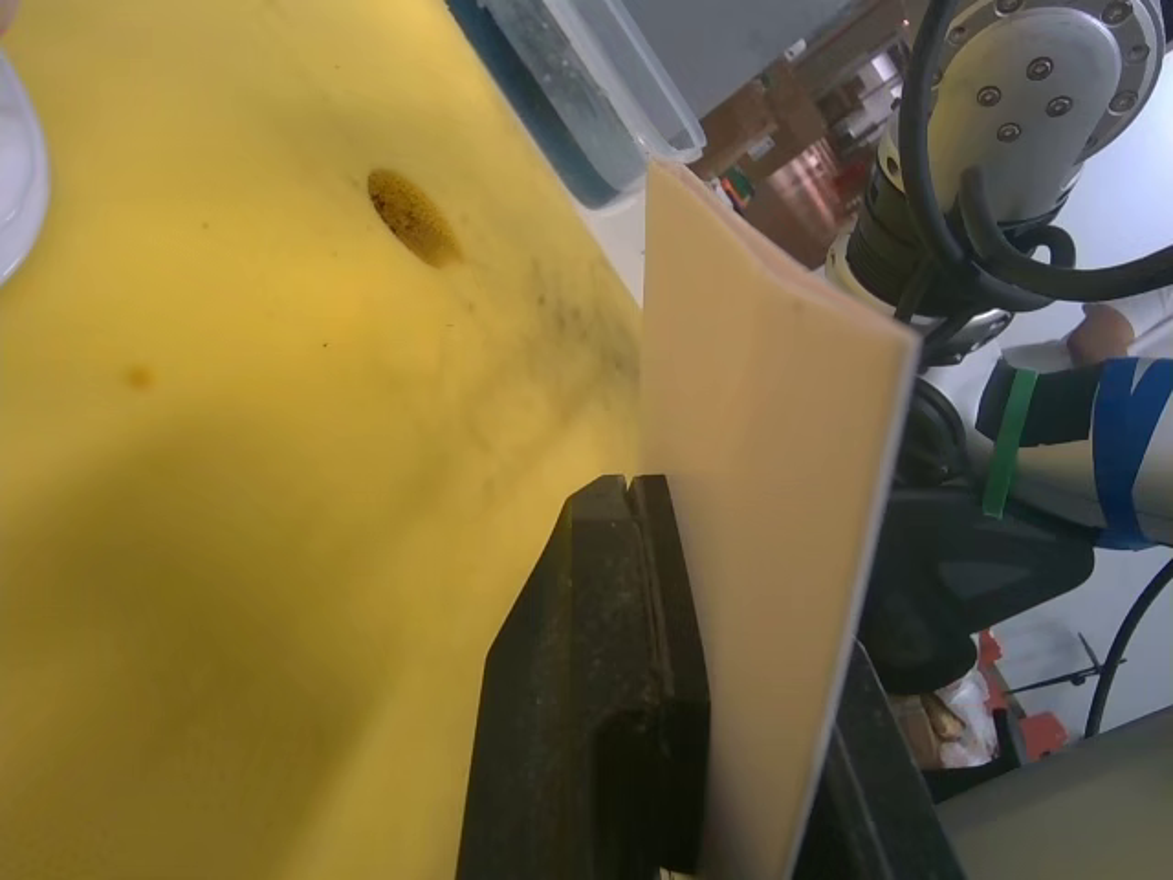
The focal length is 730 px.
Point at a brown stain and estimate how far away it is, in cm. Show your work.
Pixel: (400, 202)
Edge pixels: (371, 175), (455, 260)
Size in pixels = √((455 - 371)² + (260 - 175)²) = 120 px
Real size ≈ 3.9 cm
Distance = focal length × real size / size in pixels = 730 × 3.9 / 120 = 23.7 cm
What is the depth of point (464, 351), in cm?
24.1
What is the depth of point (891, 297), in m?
0.283
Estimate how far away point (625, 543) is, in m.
0.070
